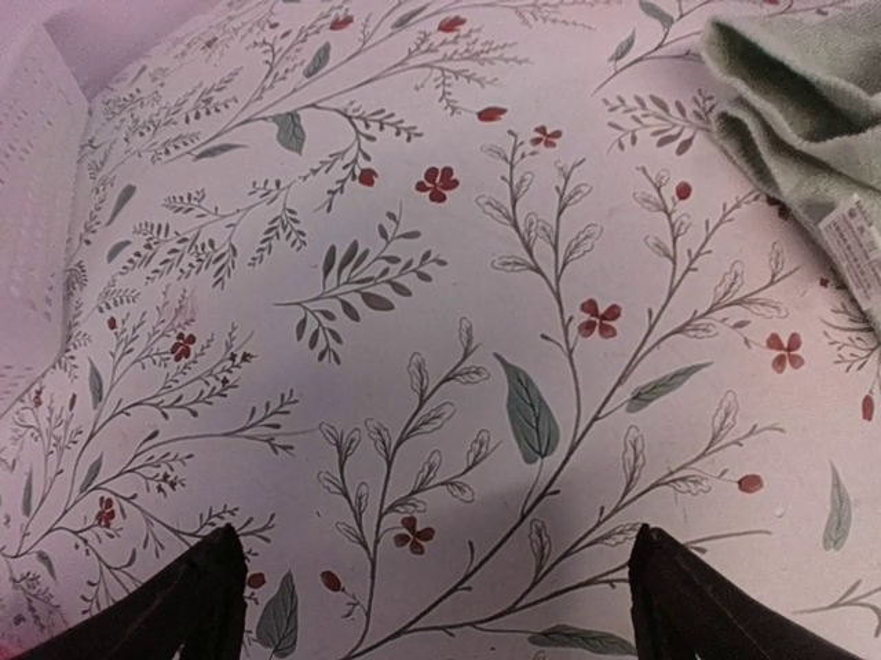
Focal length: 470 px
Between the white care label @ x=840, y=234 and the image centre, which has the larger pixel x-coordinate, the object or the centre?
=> the object
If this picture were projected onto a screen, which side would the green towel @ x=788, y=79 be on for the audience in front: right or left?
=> right
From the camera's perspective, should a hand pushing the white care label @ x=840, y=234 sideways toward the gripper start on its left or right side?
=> right
